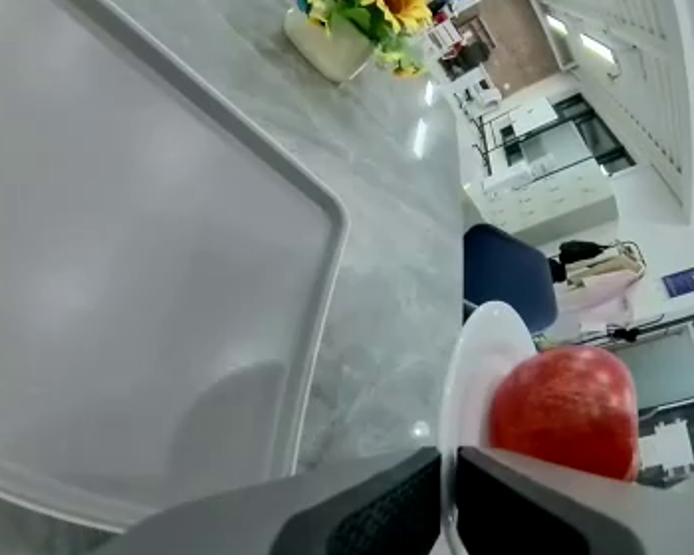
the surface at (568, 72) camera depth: 172 inches.
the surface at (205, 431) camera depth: 6 inches.
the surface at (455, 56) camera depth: 168 inches.
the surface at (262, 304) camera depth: 8 inches.
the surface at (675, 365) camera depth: 66 inches.
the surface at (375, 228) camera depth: 14 inches.
